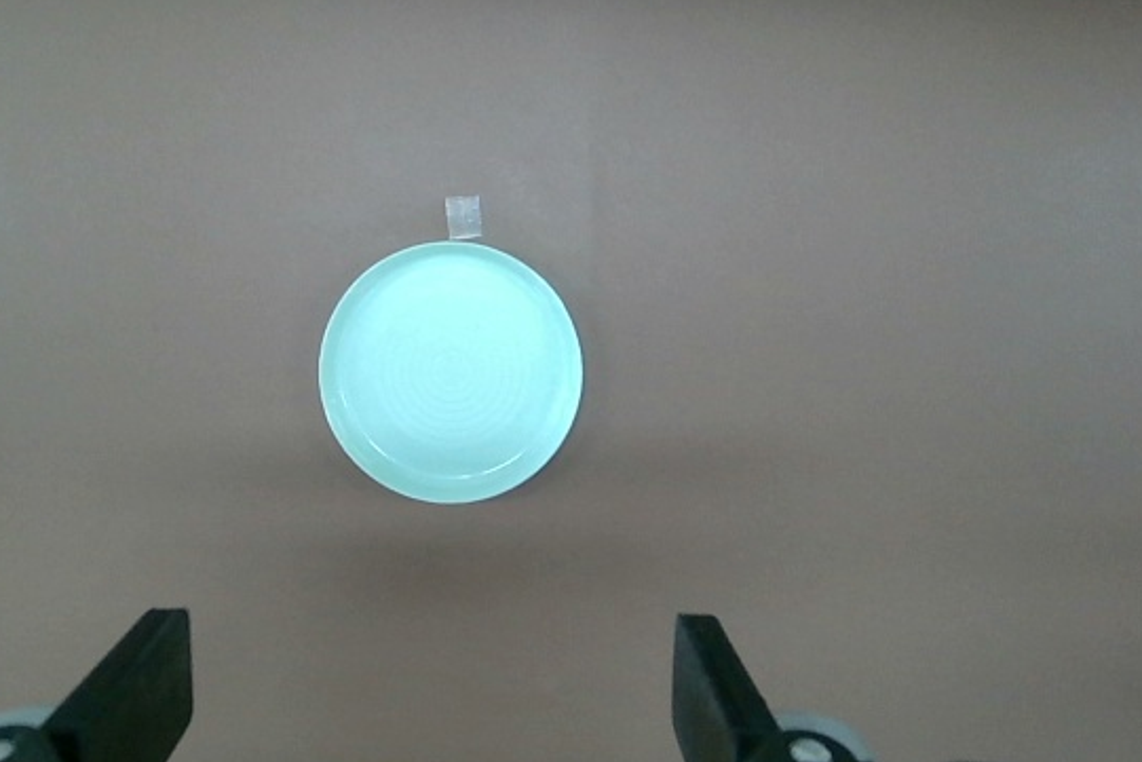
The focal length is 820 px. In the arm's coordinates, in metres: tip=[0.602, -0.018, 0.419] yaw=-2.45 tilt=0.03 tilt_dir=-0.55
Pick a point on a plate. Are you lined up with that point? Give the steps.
Plate: pixel (448, 353)
Spot straight below the gripper: (478, 370)
Gap right in the image ≈ -0.022 m
Gap up in the image ≈ 0.013 m
Image right, in the arm's axes = (cos(yaw), sin(yaw)) = (cos(-2.45), sin(-2.45)) = (-0.770, -0.638)
Image up, in the arm's axes = (-sin(yaw), cos(yaw)) = (0.638, -0.770)
Move = gap right × image right + gap up × image up = -0.022 × (-0.770, -0.638) + 0.013 × (0.638, -0.770) = (0.025, 0.004) m
New position = tip + move = (0.602, -0.018) + (0.025, 0.004) = (0.627, -0.014) m
Length of the move = √(0.025² + 0.004²) = 0.025 m
Lined up (within 0.02 m)? 0.025 ≥ 0.02, so no
